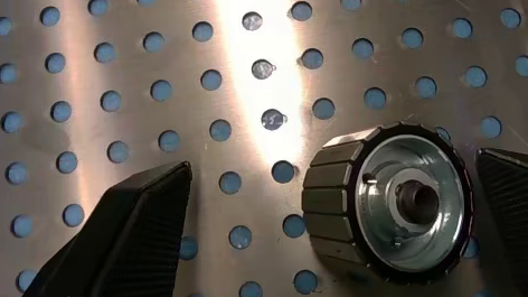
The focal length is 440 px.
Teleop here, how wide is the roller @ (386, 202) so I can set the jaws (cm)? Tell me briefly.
The estimated width of the roller @ (386, 202) is 3.9 cm.
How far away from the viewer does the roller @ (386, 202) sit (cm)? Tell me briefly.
The roller @ (386, 202) sits 8.8 cm from the camera.
